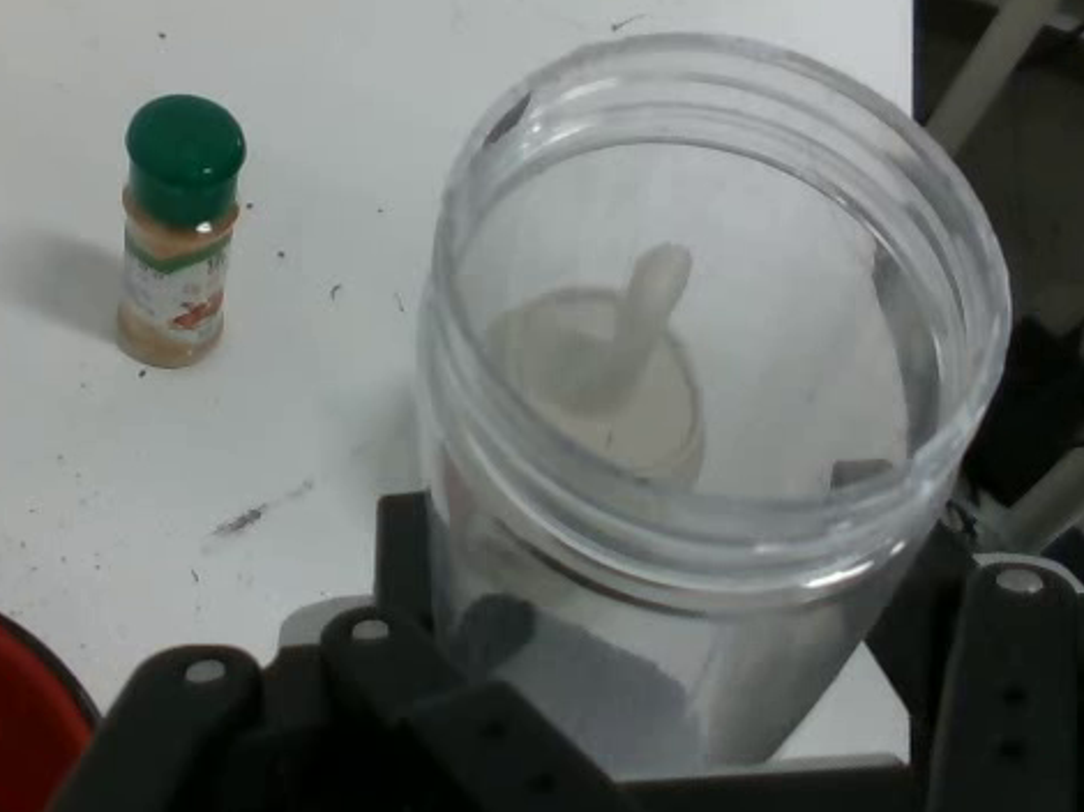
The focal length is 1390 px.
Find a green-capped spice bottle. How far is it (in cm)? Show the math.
Location: (185, 141)
Edge pixels: (125, 227), (231, 234)
Span in pixels = sqrt((231 - 125)**2 + (234 - 227)**2) = 106 px
Real span ~ 3.3 cm
Depth = focal length * real span / span in pixels = 1390 * 3.3 / 106 = 43.3 cm
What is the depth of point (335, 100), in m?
0.588
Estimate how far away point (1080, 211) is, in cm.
147.8
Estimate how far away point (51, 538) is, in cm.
45.2
